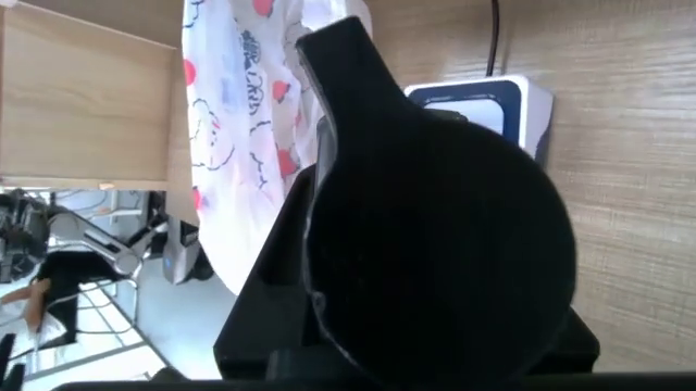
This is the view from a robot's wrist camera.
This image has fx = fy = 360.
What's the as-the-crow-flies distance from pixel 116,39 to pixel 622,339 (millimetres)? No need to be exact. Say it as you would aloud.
eight hundred eight millimetres

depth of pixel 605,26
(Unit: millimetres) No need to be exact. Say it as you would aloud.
two hundred forty-nine millimetres

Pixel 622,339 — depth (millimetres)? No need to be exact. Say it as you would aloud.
two hundred thirty-four millimetres

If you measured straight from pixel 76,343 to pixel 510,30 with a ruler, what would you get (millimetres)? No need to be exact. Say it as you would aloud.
three thousand four hundred thirty-seven millimetres

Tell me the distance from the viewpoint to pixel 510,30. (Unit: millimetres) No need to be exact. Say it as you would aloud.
two hundred ninety-two millimetres

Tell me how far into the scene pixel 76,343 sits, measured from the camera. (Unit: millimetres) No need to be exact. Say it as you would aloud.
two thousand six hundred forty-five millimetres

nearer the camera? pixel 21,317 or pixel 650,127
pixel 650,127

